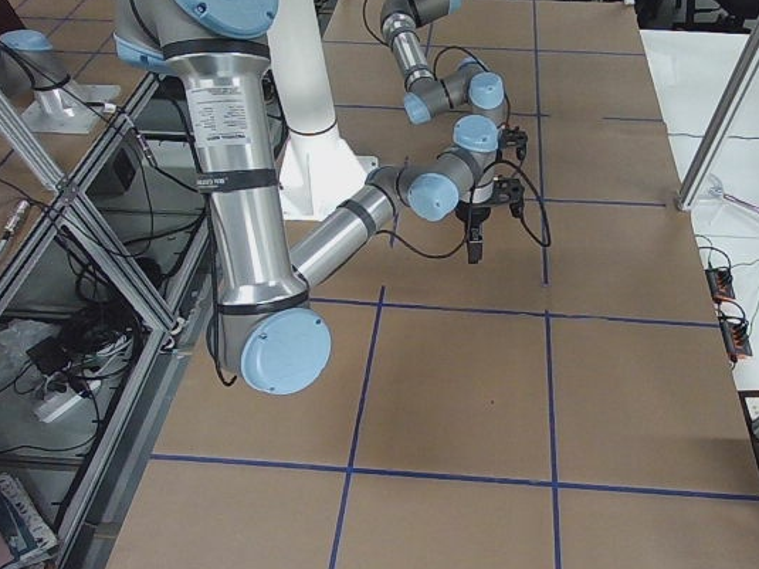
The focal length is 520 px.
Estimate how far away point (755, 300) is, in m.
1.382
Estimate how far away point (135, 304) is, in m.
1.977
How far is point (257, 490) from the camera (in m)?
1.002
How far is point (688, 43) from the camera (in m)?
2.165
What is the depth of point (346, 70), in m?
1.851
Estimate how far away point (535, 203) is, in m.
1.459
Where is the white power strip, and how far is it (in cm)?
(53, 407), 187.1 cm
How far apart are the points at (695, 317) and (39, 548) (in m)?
1.948
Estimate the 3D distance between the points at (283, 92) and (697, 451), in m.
1.186
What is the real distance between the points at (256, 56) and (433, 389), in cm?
71.7
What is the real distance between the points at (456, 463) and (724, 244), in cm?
103.7
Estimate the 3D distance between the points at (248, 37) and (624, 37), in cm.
184.0
